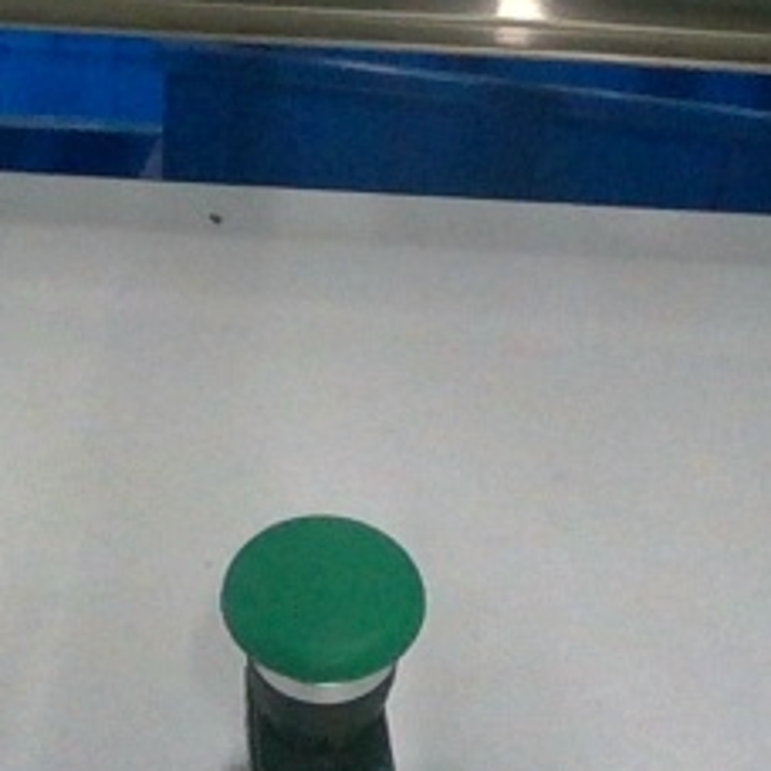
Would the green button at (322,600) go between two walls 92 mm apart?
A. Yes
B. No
A
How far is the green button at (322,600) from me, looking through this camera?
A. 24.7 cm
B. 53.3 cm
A
